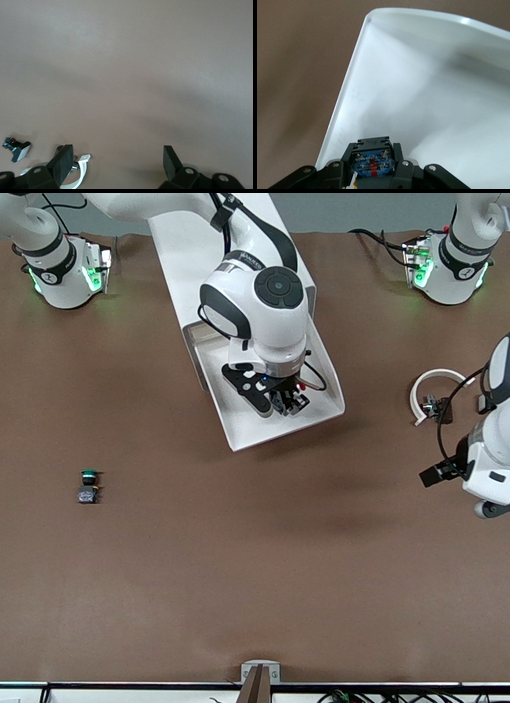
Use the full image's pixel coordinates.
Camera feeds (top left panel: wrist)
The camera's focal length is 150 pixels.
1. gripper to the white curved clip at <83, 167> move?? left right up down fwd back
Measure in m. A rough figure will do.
left by 0.11 m, down by 0.15 m and forward by 0.23 m
